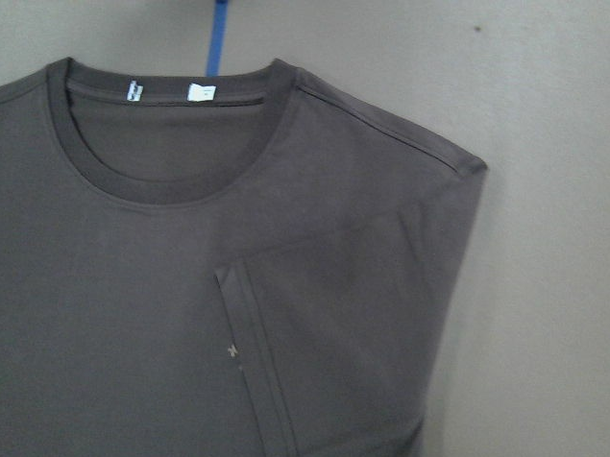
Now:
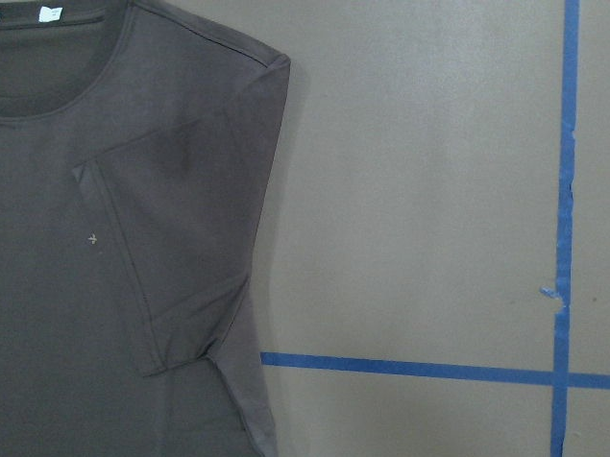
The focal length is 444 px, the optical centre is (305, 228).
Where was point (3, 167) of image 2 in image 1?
[134, 258]
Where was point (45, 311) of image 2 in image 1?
[171, 433]
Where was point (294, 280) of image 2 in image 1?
[478, 430]
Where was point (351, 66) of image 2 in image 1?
[557, 178]
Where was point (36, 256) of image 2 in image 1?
[164, 366]
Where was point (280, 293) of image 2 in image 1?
[460, 444]
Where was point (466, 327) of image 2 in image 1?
out of view
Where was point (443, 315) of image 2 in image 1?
out of view
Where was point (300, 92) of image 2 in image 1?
[493, 203]
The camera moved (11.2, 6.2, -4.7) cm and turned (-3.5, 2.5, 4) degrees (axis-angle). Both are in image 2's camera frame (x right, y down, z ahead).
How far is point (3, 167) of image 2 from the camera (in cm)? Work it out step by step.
Match in image 1: (134, 258)
Lens distortion: small
Corrected for the turn = (134, 258) rotated by (3.5, -2.5, -4) degrees = (114, 244)
Parallax in x = 114 − 3 = 111 px
Pixels from centre = 114 − 305 = -191 px
Depth = (focal length × move right − pixels from centre × move ahead) / parallax = (444 × 11.2 − (-191) × (-4.7)) / 111 = (4972.8 − 897.7) / 111 = 4075.1 / 111 = 36.7 cm
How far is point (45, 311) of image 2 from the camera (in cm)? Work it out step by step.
Match in image 1: (171, 433)
Lens distortion: small
Corrected for the turn = (171, 433) rotated by (3.5, -2.5, -4) degrees = (167, 413)
Parallax in x = 167 − 45 = 122 px
Pixels from centre = 167 − 305 = -138 px
Depth = (focal length × move right − pixels from centre × move ahead) / parallax = (444 × 11.2 − (-138) × (-4.7)) / 122 = (4972.8 − 648.6) / 122 = 4324.2 / 122 = 35.4 cm
